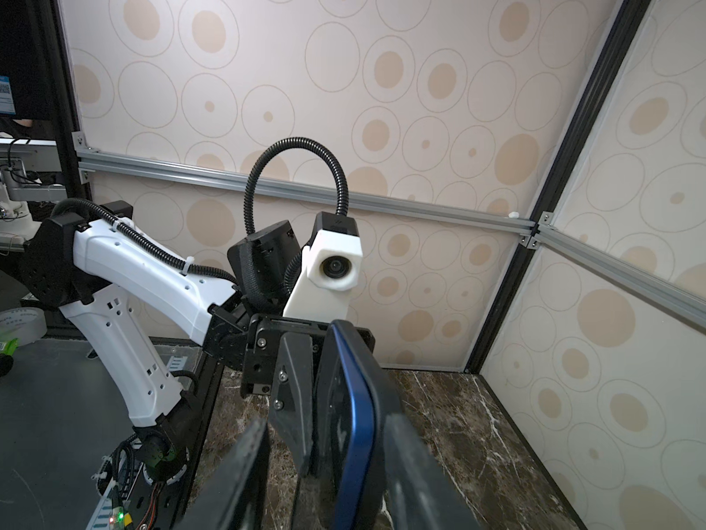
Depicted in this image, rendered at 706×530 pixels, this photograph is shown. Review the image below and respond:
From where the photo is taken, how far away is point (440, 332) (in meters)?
0.894

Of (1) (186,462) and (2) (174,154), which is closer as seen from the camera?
(1) (186,462)

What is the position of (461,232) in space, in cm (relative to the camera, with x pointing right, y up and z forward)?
(26.7, 7.6, 76.8)

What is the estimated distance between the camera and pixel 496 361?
34.78 inches

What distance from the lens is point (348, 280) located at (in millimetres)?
202

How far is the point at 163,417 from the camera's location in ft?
1.348

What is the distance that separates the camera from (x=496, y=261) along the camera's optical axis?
824 millimetres

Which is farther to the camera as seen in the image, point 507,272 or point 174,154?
point 507,272

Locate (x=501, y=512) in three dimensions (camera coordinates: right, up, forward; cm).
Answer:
(27.1, -42.8, 57.8)

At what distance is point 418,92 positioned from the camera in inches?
24.20

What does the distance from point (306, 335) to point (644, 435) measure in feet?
2.197

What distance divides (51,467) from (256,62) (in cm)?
74.1

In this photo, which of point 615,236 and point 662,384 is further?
point 615,236

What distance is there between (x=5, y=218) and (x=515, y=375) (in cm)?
166.4

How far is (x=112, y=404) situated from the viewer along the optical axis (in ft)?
1.839

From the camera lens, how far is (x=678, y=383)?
52.0 cm

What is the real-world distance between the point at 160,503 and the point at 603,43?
1.137 metres

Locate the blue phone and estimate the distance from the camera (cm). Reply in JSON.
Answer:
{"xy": [357, 413], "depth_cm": 9.9}
